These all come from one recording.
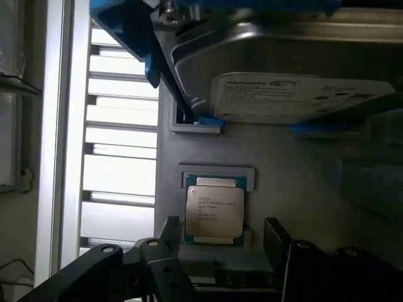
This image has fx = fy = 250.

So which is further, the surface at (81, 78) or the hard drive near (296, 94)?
the surface at (81, 78)

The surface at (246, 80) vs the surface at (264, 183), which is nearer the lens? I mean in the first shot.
the surface at (246, 80)

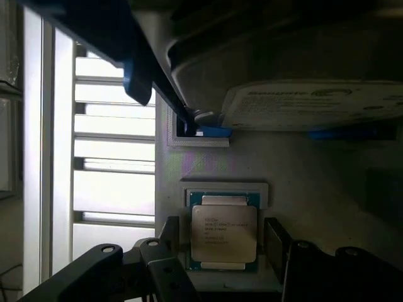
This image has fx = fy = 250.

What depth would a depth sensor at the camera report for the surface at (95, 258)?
91 mm

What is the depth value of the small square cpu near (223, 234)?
158 mm

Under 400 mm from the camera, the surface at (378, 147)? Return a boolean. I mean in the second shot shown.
true

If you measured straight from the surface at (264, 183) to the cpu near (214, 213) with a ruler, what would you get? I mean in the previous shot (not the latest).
46 mm

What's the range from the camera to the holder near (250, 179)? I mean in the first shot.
183 mm

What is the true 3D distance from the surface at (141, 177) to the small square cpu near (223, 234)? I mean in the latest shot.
70 mm

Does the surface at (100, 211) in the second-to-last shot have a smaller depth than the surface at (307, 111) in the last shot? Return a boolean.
false

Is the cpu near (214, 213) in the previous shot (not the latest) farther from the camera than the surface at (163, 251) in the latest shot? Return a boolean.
true

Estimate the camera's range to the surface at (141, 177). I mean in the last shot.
178 mm

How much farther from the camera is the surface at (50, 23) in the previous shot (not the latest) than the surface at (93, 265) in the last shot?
111 mm

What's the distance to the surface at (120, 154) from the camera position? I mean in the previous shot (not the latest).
204 mm

